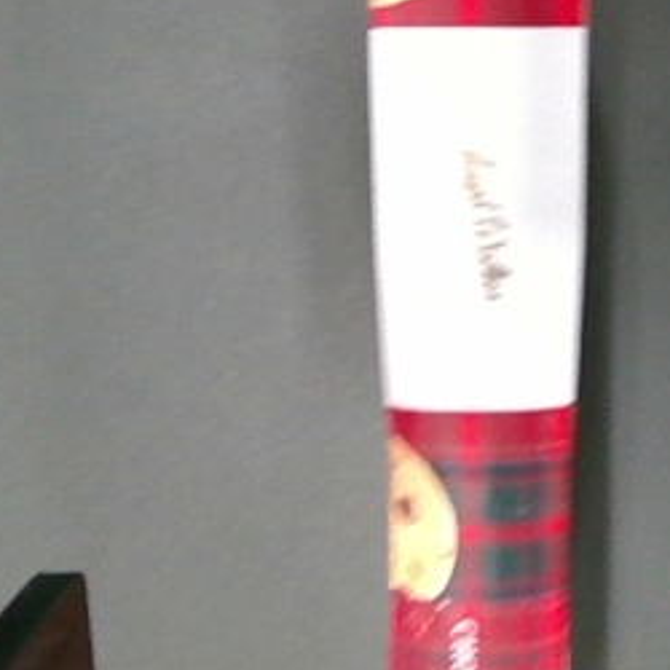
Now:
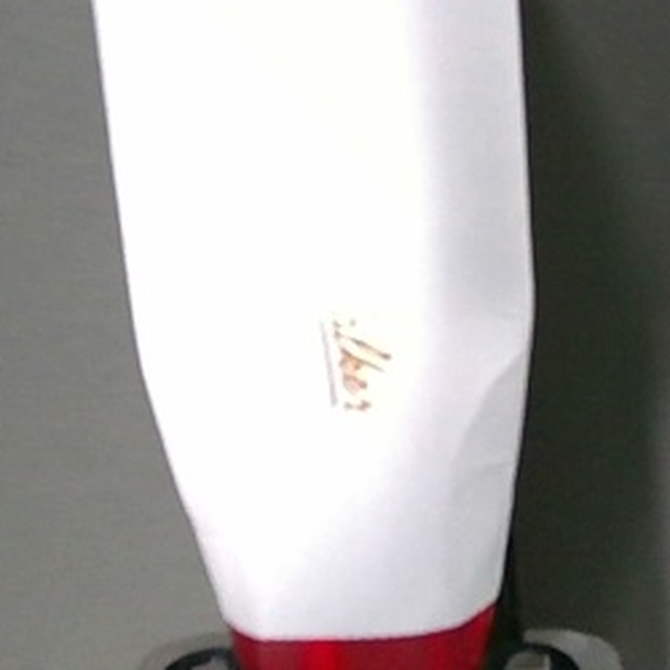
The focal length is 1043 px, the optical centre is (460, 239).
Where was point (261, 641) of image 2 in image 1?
moved
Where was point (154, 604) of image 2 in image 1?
[219, 502]
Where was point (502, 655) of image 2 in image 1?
on the gripper
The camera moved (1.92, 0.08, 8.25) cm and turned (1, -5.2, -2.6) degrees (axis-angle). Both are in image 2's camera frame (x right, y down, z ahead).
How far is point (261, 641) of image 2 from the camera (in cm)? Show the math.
Match in image 1: it moved, so can't triangulate
Depth ≈ 10.7 cm
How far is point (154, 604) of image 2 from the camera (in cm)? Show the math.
Match in image 1: (219, 502)
Lens distortion: small
Corrected for the turn = (219, 502) rotated by (-1, 5.2, 2.6) degrees = (304, 508)
Parallax in x = 304 - 154 = 150 px
Pixels from centre = 304 - 460 = -156 px
Depth = (focal length * move right - pixels from centre * move ahead) / parallax = (1043 * 1.92 - (-156) * 8.25) / 150 = (2002.56 - (-1287)) / 150 = 3289.56 / 150 = 21.9 cm
